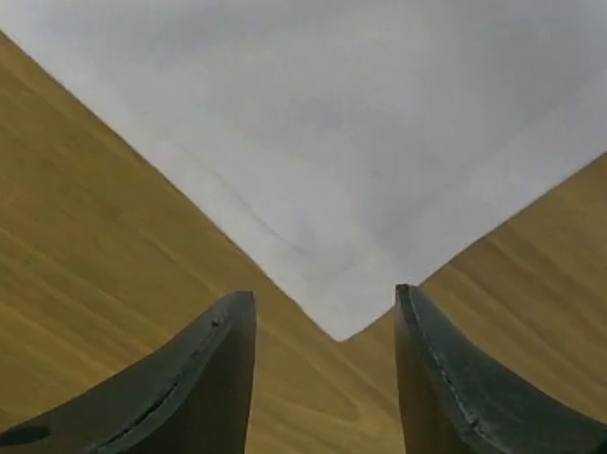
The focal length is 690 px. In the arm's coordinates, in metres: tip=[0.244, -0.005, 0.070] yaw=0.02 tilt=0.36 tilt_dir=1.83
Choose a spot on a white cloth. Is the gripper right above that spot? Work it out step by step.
White cloth: pixel (368, 16)
Going straight down, the gripper lands at: (343, 195)
Gap right in the image: about 0.007 m
Gap up in the image: about 0.050 m
Image right, in the arm's axes = (cos(yaw), sin(yaw)) = (cos(0.02), sin(0.02)) = (1.000, 0.020)
Image up, in the arm's axes = (-sin(yaw), cos(yaw)) = (-0.020, 1.000)
Move = gap right * image right + gap up * image up = 0.007 * (1.000, 0.020) + 0.050 * (-0.020, 1.000) = (0.006, 0.050) m
New position = tip + move = (0.244, -0.005) + (0.006, 0.050) = (0.250, 0.045) m
Distance to move = sqrt(0.006^2 + 0.050^2) = 0.050 m
Lined up (within 0.02 m)? 0.050 >= 0.02, so no
